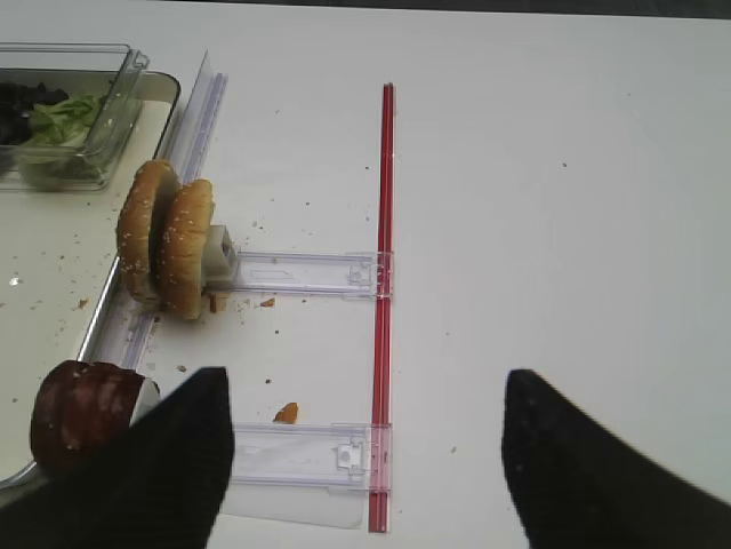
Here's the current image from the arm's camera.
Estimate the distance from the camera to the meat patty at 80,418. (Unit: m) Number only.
0.280
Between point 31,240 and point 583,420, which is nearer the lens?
point 583,420
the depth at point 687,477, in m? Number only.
0.330
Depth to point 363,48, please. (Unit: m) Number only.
0.585
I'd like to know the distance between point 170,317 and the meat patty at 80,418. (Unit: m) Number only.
0.114
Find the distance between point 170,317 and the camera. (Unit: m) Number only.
0.388
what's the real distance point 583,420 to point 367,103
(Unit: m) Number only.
0.473
